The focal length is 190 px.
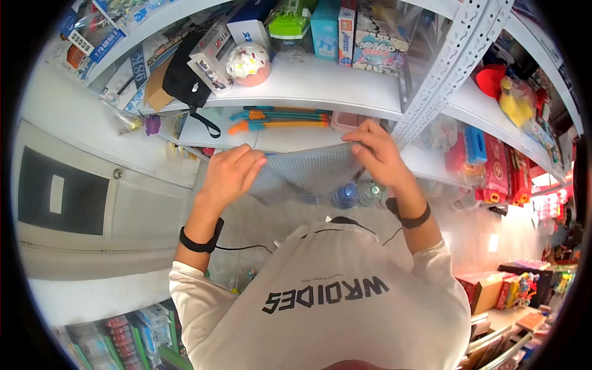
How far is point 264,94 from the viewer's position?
59.9 centimetres

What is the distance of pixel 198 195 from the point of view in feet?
1.05

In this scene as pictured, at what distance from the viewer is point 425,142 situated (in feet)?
2.97

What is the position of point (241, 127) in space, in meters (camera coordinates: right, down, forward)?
(-0.377, -0.356, 1.148)

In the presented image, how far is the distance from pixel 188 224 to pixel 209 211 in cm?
6.5

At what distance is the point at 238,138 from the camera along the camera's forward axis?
1.15m

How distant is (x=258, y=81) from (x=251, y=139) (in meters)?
0.58

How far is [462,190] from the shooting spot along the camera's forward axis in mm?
1009

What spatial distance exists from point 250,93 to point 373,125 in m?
0.47

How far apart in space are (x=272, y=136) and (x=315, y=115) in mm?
280

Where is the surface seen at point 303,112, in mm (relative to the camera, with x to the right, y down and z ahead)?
(21, -412, 1061)

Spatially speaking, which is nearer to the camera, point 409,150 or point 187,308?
point 187,308

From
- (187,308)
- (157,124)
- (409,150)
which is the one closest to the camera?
(187,308)

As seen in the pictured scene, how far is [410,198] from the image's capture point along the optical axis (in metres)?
0.33

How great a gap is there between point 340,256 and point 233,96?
625 mm

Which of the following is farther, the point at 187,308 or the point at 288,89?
the point at 288,89

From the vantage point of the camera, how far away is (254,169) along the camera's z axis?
12.84 inches

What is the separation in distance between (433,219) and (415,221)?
4.6 centimetres

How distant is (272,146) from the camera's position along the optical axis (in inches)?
42.77

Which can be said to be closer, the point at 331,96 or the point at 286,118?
the point at 331,96

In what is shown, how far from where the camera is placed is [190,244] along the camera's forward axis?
0.32m

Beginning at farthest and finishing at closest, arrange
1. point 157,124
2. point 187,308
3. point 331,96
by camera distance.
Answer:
point 157,124 > point 331,96 > point 187,308

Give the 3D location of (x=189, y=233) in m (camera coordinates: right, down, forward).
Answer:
(-0.219, 0.102, 0.323)
